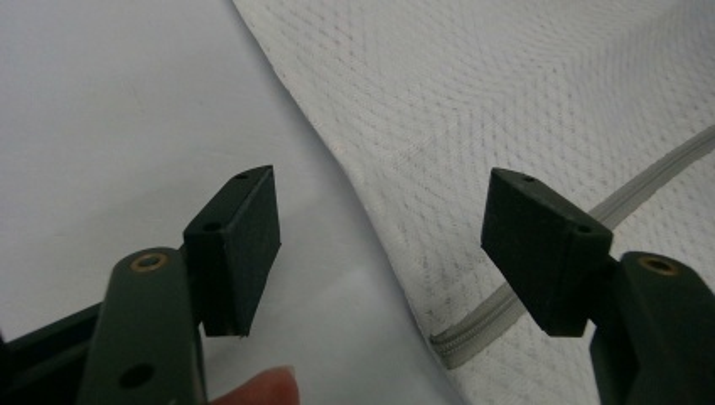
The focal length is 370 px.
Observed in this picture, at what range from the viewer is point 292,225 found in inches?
5.01

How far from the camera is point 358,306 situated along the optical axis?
0.124 m

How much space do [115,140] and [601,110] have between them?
0.210m

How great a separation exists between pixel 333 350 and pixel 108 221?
82mm

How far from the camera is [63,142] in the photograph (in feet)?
0.387

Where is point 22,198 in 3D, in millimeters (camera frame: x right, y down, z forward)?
(-102, -1, 110)

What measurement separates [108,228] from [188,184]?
0.027 m

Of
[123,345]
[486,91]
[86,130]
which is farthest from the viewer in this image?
[486,91]

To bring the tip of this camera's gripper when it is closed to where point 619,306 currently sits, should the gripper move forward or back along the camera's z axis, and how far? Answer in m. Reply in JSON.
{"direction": "back", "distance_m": 0.045}

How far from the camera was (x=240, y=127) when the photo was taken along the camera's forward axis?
134mm

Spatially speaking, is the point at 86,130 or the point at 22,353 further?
the point at 86,130

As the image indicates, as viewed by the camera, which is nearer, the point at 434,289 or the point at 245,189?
the point at 245,189

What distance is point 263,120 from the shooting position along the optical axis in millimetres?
137

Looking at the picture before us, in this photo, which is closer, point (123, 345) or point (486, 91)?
point (123, 345)

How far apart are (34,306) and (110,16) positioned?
0.104m

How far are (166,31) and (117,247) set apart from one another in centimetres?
8.4

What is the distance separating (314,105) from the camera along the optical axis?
14.3 centimetres

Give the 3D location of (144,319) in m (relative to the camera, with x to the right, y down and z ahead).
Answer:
(-0.033, 0.018, 0.057)

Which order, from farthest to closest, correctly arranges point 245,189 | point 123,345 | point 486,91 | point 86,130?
point 486,91 → point 86,130 → point 245,189 → point 123,345

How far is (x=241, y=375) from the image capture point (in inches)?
4.31

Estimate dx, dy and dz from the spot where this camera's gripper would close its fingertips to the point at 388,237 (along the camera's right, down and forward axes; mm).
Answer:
(1, 10, 22)

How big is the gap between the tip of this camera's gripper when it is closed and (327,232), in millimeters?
28

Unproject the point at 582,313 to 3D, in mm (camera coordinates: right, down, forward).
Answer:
(49, 24, 79)

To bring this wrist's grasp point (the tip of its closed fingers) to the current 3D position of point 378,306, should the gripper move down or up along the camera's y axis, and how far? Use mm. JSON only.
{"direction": "down", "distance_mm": 33}

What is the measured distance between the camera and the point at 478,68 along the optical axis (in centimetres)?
16.9

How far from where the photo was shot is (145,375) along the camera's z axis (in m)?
0.050

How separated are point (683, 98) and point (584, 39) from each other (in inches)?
2.46
